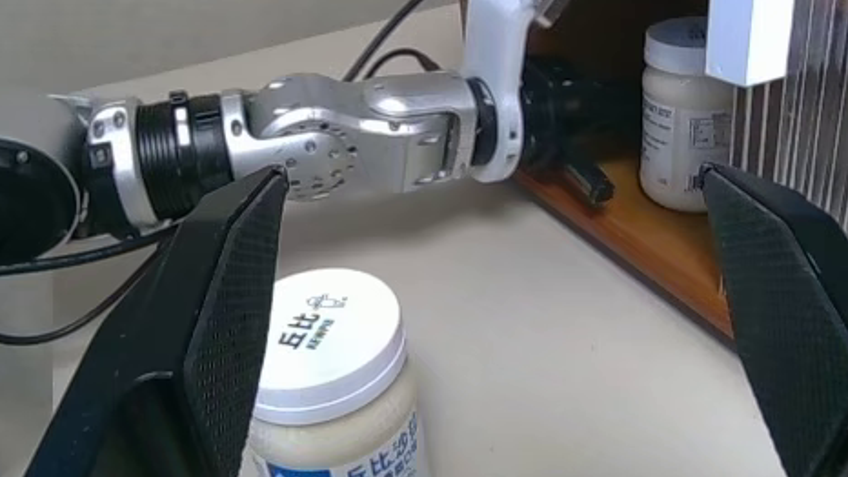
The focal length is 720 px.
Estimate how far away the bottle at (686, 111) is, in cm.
35.6
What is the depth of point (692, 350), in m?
0.310
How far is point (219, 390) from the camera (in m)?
0.076
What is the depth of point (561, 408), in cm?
28.6
